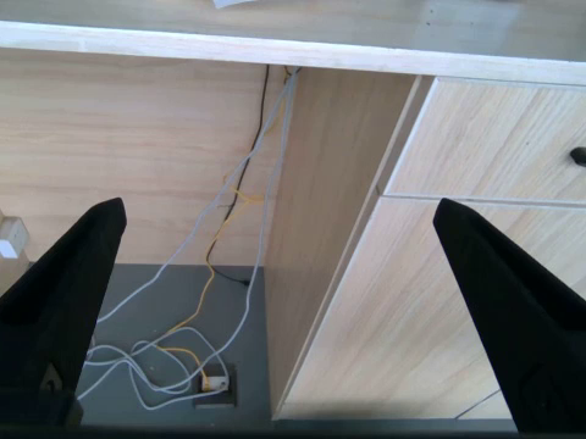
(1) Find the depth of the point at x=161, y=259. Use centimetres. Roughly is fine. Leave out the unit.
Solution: 121
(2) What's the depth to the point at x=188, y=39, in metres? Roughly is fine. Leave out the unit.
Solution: 0.27
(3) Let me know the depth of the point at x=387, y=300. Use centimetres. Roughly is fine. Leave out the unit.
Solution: 56
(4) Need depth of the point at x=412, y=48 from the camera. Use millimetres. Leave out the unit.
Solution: 296
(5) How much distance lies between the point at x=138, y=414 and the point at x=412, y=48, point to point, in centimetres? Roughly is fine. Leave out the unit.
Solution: 100
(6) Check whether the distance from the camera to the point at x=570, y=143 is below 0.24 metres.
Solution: no
